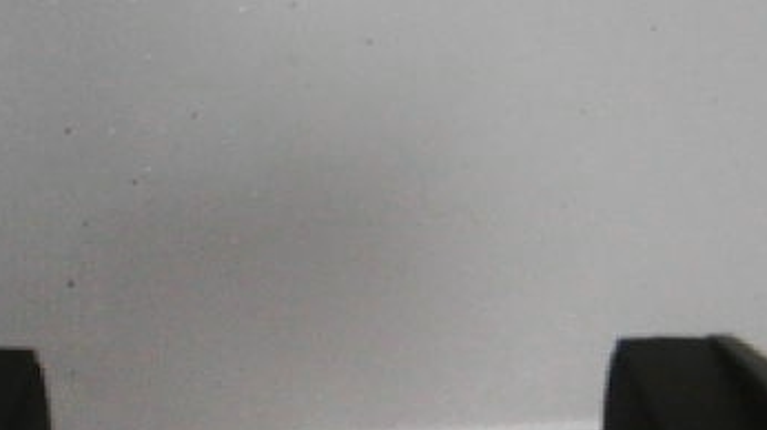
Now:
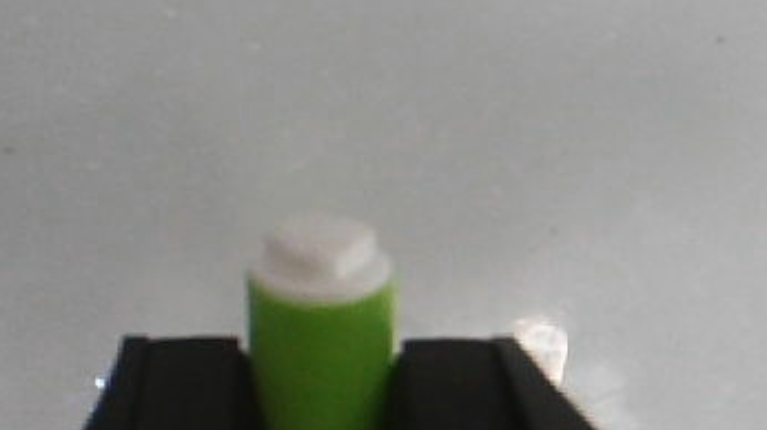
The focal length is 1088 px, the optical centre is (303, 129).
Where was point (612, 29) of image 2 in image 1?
out of view
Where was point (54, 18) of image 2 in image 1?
out of view
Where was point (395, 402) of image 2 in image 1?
on the gripper
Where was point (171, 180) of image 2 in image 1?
out of view
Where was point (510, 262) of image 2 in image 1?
out of view
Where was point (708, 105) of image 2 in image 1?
out of view
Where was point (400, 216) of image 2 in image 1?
out of view
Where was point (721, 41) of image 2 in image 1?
out of view
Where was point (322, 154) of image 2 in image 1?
out of view
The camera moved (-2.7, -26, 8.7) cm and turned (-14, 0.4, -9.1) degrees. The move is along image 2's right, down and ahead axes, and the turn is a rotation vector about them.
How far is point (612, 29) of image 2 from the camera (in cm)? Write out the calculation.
Same point in image 1: out of view, so can't triangulate
Depth by eye ≈ 15.6 cm
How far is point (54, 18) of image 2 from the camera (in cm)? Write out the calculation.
Same point in image 1: out of view, so can't triangulate
Depth by eye ≈ 15.3 cm
